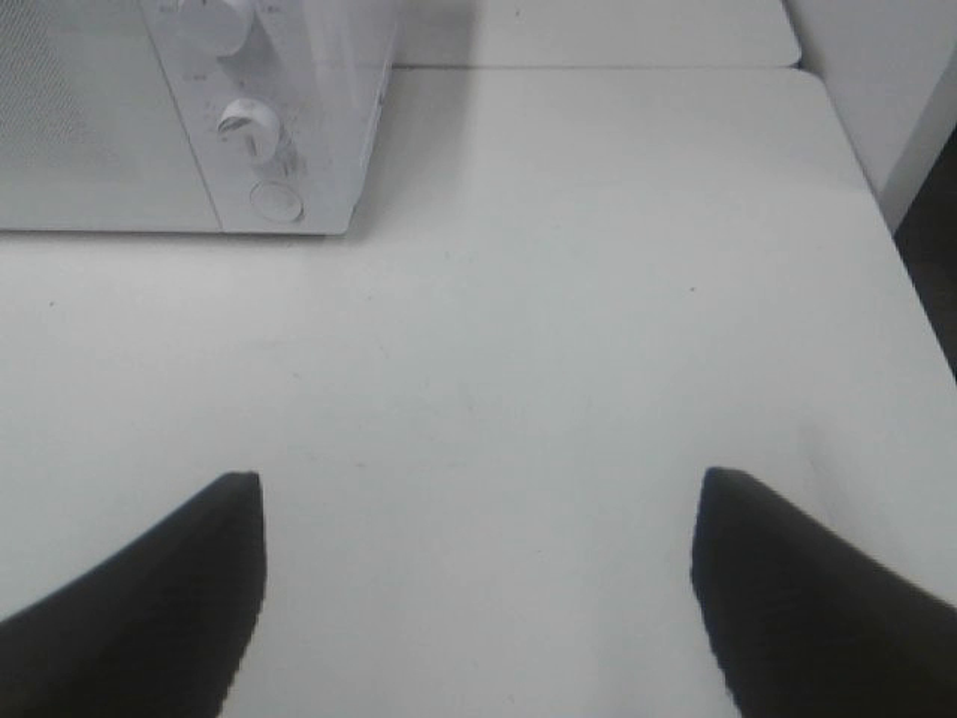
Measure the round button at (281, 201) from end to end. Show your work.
Real span ≈ 3.5 cm
Endpoints: (251, 201), (301, 201)
Span in the image = 301 − 251 = 50 px
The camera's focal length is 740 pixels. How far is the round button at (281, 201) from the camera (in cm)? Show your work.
Depth = focal length × real span / span in the image = 740 × 3.5 / 50 = 51.8 cm
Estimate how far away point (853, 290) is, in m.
0.527
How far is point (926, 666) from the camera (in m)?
0.067
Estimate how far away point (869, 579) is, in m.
0.085
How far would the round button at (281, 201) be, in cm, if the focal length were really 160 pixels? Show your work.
Depth = focal length × real span / span in the image = 160 × 3.5 / 50 = 11.2 cm
